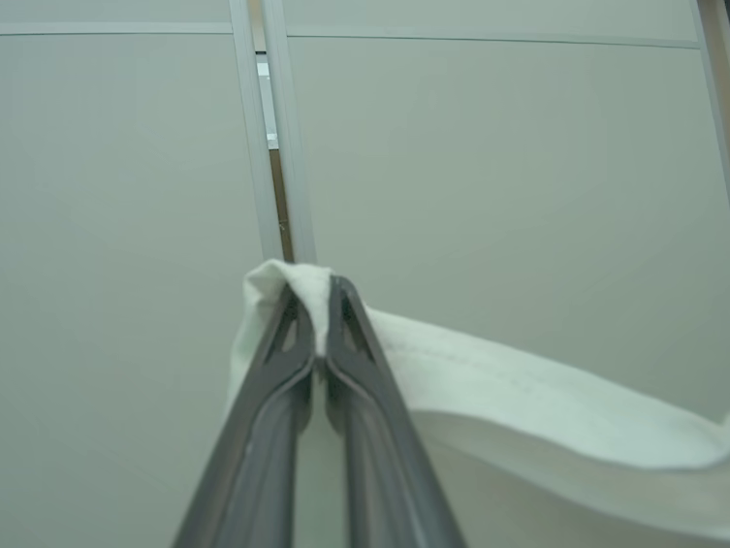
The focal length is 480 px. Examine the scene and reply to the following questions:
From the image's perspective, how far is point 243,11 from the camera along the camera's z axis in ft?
2.39

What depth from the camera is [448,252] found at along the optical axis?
0.85 metres

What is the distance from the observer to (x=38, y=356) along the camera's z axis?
0.59 m

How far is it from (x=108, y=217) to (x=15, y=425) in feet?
1.01

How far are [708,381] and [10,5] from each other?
1446 millimetres

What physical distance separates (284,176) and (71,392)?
1.471 ft

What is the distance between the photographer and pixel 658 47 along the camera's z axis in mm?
1058

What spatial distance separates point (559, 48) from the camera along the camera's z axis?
97.6 centimetres

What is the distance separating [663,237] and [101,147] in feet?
3.55

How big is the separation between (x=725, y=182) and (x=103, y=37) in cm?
124.4

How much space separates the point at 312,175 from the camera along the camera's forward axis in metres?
0.77

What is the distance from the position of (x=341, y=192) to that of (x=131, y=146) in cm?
33.6

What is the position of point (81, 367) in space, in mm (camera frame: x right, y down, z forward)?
(-392, 130, 609)

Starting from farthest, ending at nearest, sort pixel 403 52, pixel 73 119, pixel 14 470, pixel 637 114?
1. pixel 637 114
2. pixel 403 52
3. pixel 73 119
4. pixel 14 470

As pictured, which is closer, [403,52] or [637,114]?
[403,52]

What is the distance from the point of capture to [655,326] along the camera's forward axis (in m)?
1.02

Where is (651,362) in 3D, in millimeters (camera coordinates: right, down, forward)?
(569, 175, 1004)

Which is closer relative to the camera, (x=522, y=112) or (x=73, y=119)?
(x=73, y=119)

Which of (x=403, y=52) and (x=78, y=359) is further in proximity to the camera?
(x=403, y=52)

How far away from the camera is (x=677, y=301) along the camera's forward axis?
1.04 m

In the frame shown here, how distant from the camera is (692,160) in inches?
42.95

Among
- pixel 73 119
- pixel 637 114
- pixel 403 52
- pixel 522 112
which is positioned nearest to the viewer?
pixel 73 119

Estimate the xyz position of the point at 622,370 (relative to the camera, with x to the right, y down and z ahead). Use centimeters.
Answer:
(49.7, 18.7, 97.2)
